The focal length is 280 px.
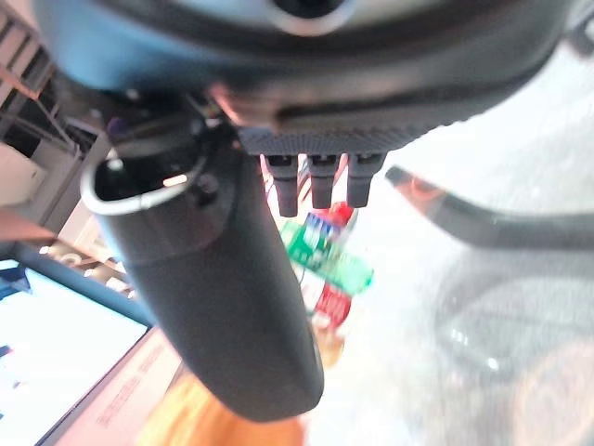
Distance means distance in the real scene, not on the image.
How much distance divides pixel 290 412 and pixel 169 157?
9.6 centimetres

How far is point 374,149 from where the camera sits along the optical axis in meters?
0.068

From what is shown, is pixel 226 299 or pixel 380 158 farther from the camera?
pixel 380 158

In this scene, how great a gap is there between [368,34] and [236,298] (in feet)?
0.183

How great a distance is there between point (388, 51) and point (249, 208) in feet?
0.117

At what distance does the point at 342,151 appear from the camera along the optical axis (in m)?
0.071

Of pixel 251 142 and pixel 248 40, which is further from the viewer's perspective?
pixel 251 142

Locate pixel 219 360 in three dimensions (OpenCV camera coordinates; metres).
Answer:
(-0.021, 0.035, 0.073)

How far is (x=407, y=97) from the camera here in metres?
0.048

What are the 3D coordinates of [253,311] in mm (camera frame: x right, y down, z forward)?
(-11, 20, 69)

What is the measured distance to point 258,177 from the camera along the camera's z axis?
0.060 metres

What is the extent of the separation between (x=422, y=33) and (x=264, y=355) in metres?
0.081

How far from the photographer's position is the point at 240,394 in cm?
8.6

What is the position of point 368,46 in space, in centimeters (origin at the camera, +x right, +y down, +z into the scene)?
(1.0, -2.7, 4.1)

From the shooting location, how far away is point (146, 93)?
0.045 meters

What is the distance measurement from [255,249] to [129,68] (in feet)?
0.125

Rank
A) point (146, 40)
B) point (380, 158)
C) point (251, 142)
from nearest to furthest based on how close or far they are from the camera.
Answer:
point (146, 40)
point (251, 142)
point (380, 158)

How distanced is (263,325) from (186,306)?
0.021 metres

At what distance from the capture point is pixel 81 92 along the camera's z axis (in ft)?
0.149

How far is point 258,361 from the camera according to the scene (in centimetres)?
8.1

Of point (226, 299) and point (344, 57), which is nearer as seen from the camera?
point (344, 57)

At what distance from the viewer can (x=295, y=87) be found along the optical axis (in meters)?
0.045

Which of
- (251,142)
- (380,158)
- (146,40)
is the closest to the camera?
(146,40)
